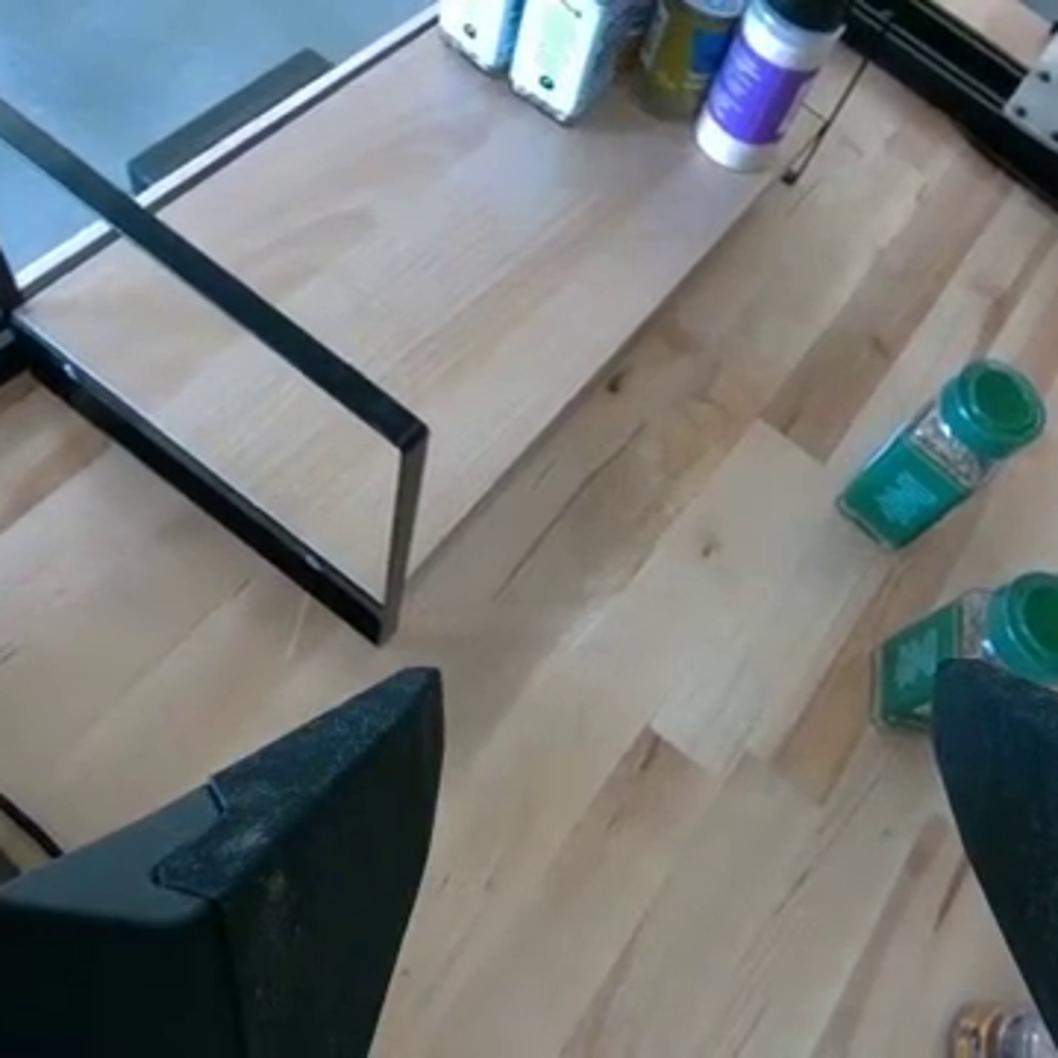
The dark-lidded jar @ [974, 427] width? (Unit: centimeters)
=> 4.2 cm
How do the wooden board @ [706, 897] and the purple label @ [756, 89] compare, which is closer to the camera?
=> The wooden board
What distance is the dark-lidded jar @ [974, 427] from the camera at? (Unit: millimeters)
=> 413 mm
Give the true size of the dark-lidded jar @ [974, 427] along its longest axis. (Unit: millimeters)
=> 110 mm
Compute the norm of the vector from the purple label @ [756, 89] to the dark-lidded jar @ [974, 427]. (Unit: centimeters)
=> 21.0 cm
